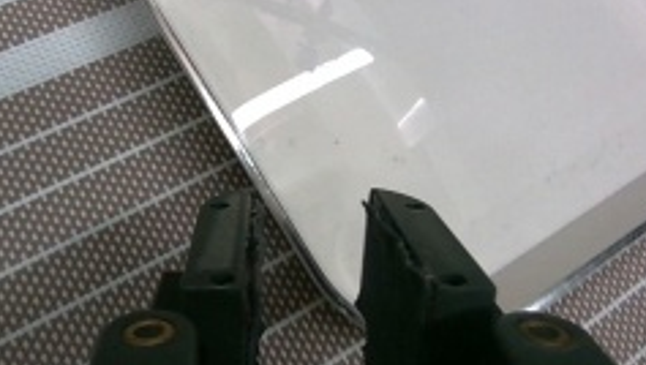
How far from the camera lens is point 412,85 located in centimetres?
16.0

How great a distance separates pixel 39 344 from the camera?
0.372 feet

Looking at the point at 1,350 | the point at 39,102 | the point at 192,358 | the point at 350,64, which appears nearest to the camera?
the point at 192,358

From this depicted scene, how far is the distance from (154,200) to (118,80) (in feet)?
0.103

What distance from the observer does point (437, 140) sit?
0.156m

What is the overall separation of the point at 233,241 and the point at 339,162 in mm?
63

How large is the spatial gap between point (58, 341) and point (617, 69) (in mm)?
166

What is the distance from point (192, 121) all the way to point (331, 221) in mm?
41

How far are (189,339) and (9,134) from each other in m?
0.086

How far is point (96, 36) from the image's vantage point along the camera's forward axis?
0.141m

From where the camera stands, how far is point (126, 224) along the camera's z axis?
12.7 cm

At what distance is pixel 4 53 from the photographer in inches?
5.23

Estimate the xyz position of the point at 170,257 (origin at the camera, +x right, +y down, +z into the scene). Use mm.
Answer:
(-34, 16, 127)

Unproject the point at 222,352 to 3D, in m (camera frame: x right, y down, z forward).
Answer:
(-0.013, 0.022, 0.073)

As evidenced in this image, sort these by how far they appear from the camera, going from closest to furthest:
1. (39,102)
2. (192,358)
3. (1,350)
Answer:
(192,358), (1,350), (39,102)

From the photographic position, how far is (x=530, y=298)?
0.485 feet

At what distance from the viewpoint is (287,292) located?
0.431 ft

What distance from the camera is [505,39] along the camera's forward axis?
17.4 cm

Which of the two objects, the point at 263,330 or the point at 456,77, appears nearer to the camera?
the point at 263,330

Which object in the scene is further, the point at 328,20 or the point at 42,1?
the point at 328,20

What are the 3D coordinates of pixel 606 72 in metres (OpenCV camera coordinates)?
(0.080, -0.031, 0.180)

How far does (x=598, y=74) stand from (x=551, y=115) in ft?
0.074

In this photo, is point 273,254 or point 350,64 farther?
point 350,64
